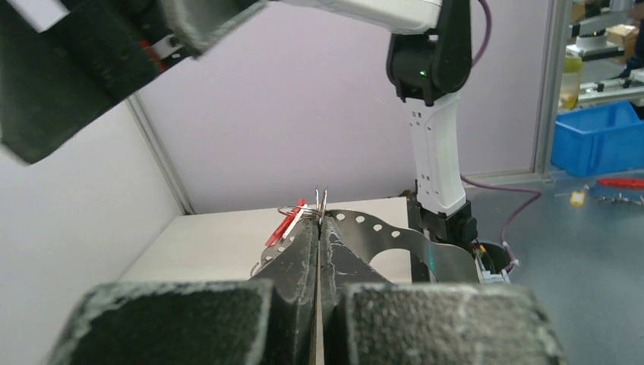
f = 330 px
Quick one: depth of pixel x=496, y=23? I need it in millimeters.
It's about 676 millimeters away.
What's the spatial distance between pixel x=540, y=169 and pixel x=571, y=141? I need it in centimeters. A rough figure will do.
I'd say 10 centimeters.
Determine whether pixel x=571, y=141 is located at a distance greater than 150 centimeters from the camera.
no
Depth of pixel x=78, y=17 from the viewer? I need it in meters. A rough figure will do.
The camera is 0.18 meters from pixel x=78, y=17.
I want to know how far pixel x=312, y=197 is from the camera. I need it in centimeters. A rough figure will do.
Estimated at 98 centimeters.
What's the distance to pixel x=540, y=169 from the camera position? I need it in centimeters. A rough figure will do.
Roughly 80 centimeters.
